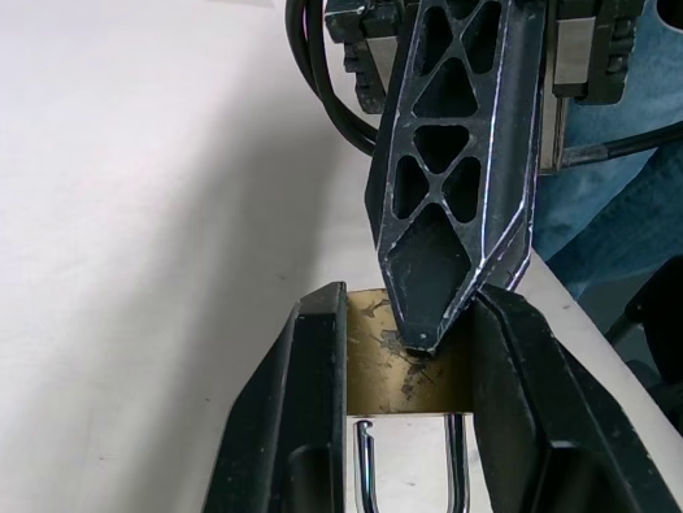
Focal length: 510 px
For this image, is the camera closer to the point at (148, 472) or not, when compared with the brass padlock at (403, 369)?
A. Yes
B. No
B.
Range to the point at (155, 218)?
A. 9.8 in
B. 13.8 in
A.
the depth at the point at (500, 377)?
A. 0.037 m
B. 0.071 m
B.
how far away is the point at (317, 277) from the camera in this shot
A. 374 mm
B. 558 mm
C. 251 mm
C.
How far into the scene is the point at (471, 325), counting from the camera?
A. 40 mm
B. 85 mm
B.
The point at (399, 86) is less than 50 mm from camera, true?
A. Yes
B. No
B.
